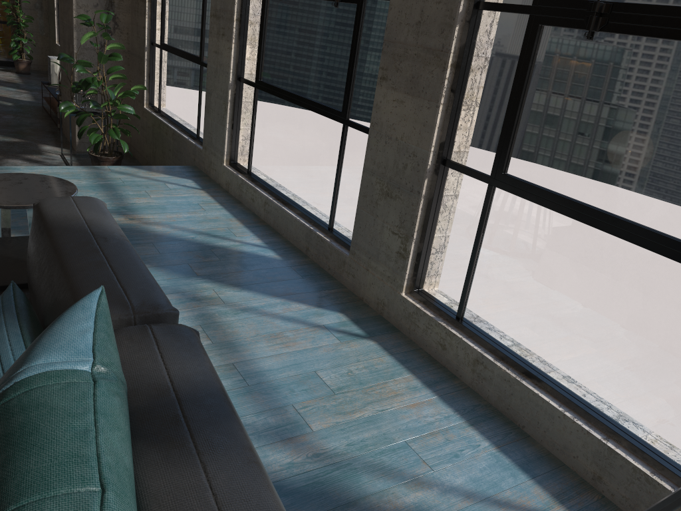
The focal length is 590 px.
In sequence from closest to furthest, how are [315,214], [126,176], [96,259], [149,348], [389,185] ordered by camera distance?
[149,348] → [96,259] → [389,185] → [315,214] → [126,176]

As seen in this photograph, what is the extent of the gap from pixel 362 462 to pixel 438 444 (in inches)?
12.0

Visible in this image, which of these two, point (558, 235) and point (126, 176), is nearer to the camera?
point (558, 235)

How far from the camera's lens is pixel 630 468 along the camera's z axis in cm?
184

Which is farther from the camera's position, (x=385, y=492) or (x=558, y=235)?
(x=558, y=235)

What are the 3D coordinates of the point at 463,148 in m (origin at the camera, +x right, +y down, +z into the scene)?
(0.51, -0.44, 2.43)

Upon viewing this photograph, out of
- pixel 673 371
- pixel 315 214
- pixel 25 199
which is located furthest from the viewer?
pixel 315 214

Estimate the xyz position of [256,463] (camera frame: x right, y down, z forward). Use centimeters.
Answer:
(-13, 31, 89)

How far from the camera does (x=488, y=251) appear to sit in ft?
7.76

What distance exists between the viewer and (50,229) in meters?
1.59

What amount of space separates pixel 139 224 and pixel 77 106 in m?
2.48

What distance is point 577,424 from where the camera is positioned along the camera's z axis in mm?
1994

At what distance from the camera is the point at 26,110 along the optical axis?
8053mm

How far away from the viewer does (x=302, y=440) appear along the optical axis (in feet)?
6.45

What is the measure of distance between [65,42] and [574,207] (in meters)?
6.31

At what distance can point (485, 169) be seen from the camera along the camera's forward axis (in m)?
2.34

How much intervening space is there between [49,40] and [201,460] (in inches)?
495

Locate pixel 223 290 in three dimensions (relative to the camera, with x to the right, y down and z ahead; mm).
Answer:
(-575, 172, 2904)

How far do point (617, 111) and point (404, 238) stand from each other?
1084 mm

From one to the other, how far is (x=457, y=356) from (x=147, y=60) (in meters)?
4.94

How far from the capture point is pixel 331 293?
304 cm

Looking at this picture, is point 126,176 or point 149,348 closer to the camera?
point 149,348

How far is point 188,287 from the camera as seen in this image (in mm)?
2877
